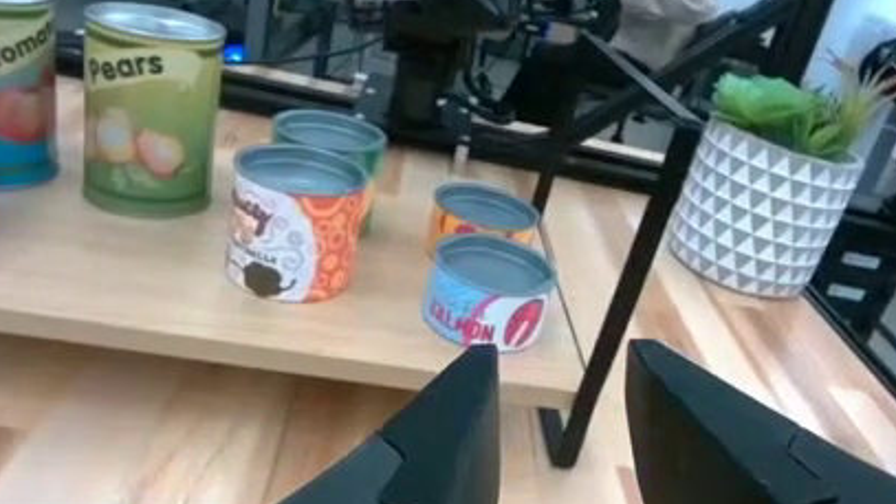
How far is it, along the gripper's heading, from the fingertips to the tomato can at (7, 1)? Use centimetres.
Answer:
26.2 centimetres
Which way should you move, and how far in each direction, so you point directly at the tomato can at (7, 1)? Use centimetres.
Answer:
24.6 centimetres to the left and 5.2 centimetres up
